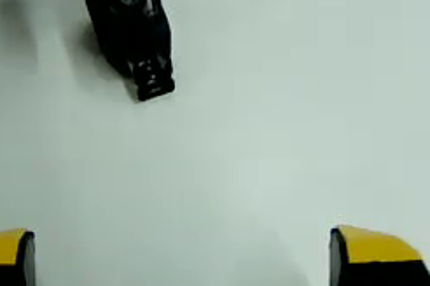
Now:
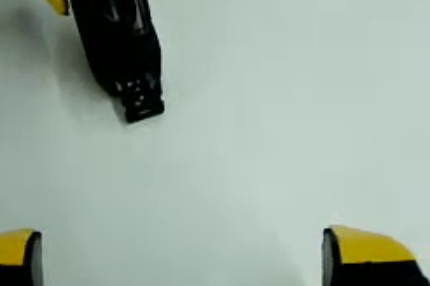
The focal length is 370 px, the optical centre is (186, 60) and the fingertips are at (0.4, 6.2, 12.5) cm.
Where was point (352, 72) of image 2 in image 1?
[354, 54]
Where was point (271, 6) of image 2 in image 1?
out of view
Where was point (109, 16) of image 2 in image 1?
out of view
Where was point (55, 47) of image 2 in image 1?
[65, 33]
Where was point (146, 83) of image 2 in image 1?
[157, 63]
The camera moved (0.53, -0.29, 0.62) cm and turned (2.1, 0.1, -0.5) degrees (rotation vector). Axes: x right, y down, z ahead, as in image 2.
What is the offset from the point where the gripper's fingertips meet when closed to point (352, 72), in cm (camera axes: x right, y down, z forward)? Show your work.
In image 1: (354, 54)
Lens distortion: too large to triangulate
Estimated depth: about 23.3 cm
Right of the camera: about 11.2 cm
Down from the camera: about 0.8 cm
From the fingertips = (right, down, depth) - fingertips = (11.2, 0.8, 23.3) - (0.4, 6.2, 12.5) = (10.8, -5.4, 10.8) cm
Would closing now pinch that exact spot? no
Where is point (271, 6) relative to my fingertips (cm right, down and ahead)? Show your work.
In image 1: out of view, so can't triangulate
Estimated depth: about 30.5 cm
Right of the camera: about 7.2 cm
Down from the camera: about -4.6 cm
From the fingertips = (right, down, depth) - fingertips = (7.2, -4.6, 30.5) - (0.4, 6.2, 12.5) = (6.8, -10.8, 18.0) cm
Would closing now pinch that exact spot? no
